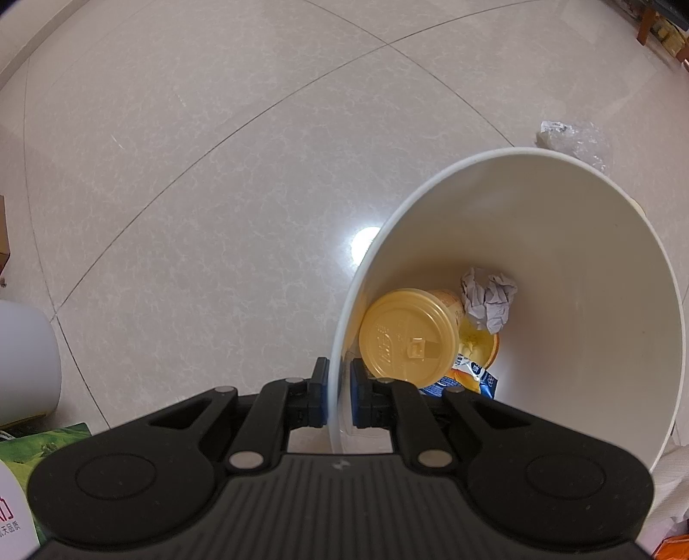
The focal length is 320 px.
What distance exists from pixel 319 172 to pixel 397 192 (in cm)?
10.9

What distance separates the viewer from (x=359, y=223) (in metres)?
0.407

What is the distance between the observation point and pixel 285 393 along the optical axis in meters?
0.097

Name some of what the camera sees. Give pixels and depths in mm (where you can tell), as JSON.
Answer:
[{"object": "blue-and-orange wrapper", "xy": [469, 377]}, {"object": "yellow-lidded cup", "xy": [409, 337], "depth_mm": 237}, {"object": "tiled floor", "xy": [180, 181], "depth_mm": 417}, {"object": "crumpled paper ball", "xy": [489, 297], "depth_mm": 304}]

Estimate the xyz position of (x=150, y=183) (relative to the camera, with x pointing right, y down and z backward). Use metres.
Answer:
(-0.301, -0.166, -0.417)

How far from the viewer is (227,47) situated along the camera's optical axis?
17.94 inches

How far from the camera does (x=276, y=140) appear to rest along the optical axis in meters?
0.425

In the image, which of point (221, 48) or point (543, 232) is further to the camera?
point (221, 48)

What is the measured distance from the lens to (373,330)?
24.4 centimetres

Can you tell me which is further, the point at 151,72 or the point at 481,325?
the point at 151,72

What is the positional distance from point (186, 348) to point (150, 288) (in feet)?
0.338

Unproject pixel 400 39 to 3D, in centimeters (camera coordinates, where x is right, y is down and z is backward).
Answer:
(10.7, -46.7, -45.8)

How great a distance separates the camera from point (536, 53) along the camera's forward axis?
0.462 m

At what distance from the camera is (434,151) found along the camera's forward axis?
422 mm

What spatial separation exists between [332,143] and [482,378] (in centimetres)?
35.9

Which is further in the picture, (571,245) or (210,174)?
(210,174)

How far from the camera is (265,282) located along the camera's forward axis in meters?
0.398

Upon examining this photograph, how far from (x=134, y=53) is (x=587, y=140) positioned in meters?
0.928
